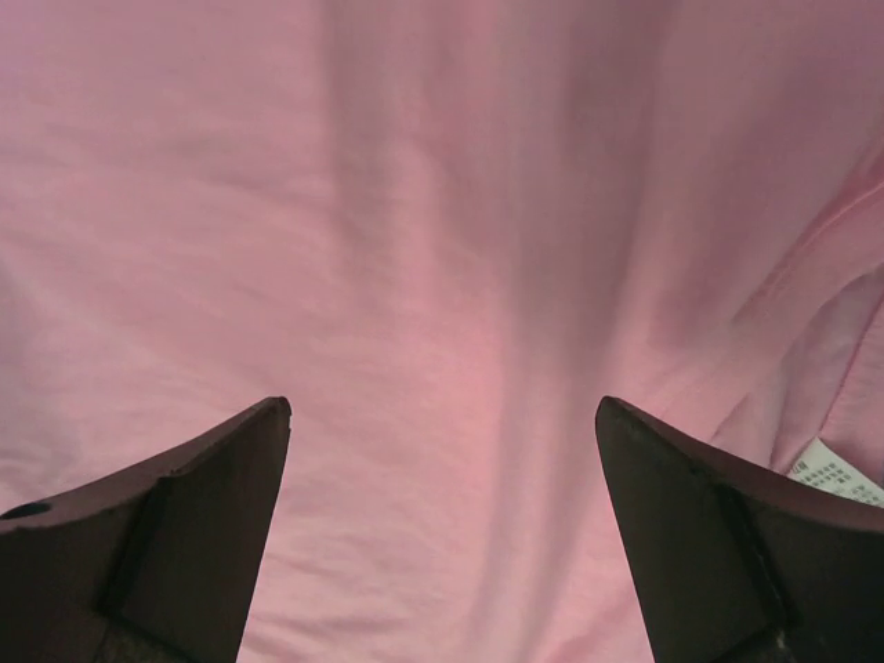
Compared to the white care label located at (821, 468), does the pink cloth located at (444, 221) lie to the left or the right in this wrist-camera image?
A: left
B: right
A
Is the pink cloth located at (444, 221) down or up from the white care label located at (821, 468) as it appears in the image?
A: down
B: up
B
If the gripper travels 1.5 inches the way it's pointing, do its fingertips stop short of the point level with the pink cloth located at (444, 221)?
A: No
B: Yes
B
